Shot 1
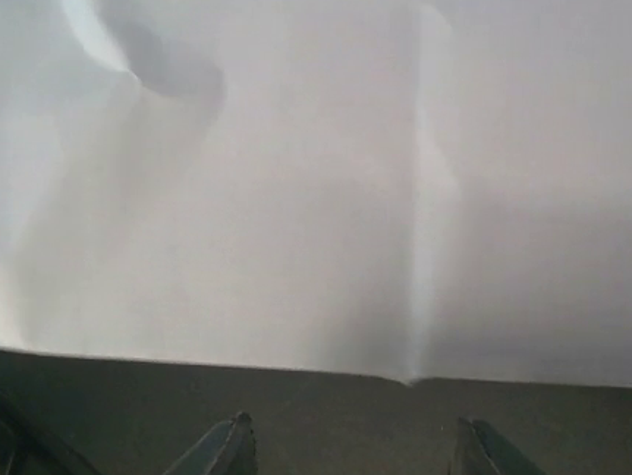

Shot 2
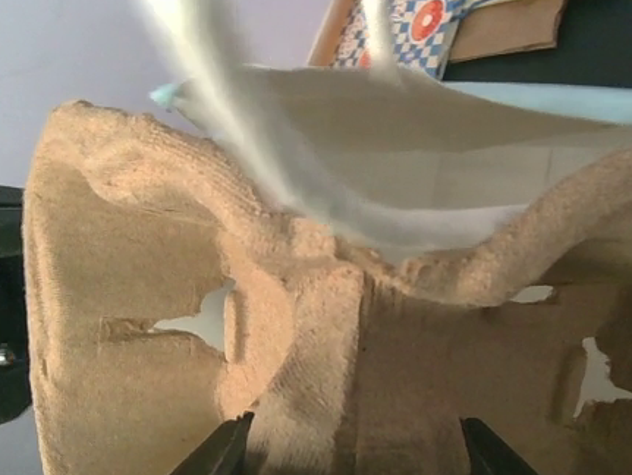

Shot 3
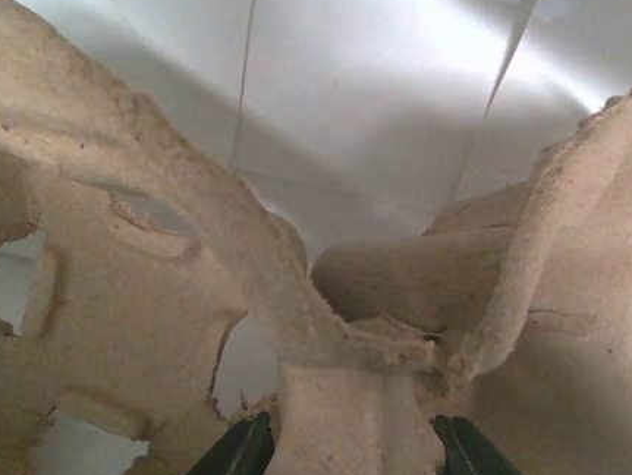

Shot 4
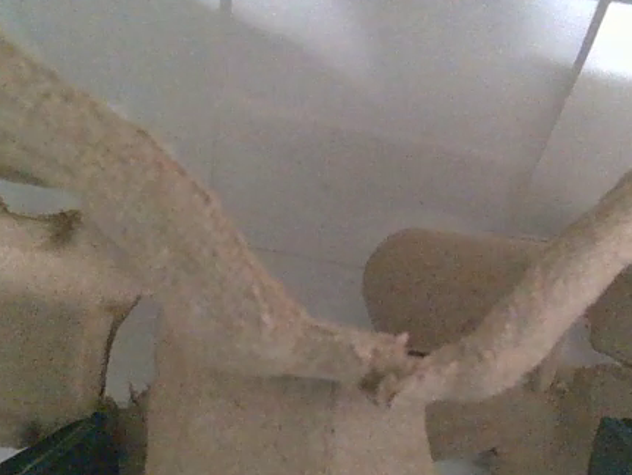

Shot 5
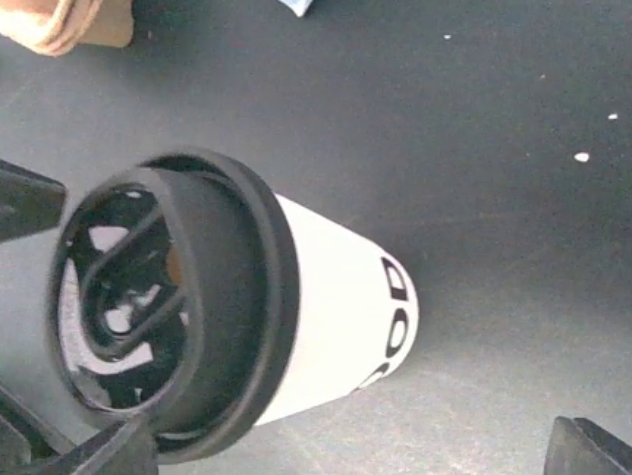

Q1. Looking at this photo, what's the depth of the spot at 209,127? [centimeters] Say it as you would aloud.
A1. thirty-two centimetres

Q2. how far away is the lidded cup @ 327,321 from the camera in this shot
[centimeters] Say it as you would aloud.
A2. seventeen centimetres

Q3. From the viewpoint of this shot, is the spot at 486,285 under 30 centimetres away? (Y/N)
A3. Y

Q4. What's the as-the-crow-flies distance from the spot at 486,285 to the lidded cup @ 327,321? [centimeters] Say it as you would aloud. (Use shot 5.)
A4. eight centimetres

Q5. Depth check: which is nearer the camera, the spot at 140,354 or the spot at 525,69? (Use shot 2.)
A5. the spot at 140,354

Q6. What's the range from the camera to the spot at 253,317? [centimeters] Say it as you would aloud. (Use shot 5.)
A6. fourteen centimetres

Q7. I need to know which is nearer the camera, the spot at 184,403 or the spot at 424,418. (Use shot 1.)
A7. the spot at 424,418

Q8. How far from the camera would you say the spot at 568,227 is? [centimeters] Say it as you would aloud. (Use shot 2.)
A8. seven centimetres

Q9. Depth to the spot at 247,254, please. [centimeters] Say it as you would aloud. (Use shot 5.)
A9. fourteen centimetres

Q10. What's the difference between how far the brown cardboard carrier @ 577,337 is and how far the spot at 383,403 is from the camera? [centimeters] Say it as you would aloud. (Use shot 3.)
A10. four centimetres

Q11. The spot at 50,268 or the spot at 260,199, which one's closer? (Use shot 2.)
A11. the spot at 260,199

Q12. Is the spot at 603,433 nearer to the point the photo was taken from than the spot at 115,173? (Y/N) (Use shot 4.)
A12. N

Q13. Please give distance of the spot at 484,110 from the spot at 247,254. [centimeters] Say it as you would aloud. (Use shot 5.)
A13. thirteen centimetres

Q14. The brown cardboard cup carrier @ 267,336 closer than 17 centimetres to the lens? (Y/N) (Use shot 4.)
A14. Y

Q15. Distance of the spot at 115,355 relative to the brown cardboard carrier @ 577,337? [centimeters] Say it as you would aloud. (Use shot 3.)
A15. ten centimetres

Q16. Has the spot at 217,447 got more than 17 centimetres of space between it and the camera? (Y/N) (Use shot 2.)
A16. N

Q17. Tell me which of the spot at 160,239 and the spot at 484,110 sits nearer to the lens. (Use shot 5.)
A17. the spot at 160,239

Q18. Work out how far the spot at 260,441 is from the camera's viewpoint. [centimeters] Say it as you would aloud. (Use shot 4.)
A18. seven centimetres

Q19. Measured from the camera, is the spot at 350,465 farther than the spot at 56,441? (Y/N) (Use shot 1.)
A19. N

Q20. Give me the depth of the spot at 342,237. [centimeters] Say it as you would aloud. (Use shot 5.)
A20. twenty centimetres

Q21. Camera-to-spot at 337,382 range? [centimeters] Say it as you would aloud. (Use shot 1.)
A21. twenty-five centimetres

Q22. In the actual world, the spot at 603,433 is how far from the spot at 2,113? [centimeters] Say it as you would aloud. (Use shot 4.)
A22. nine centimetres

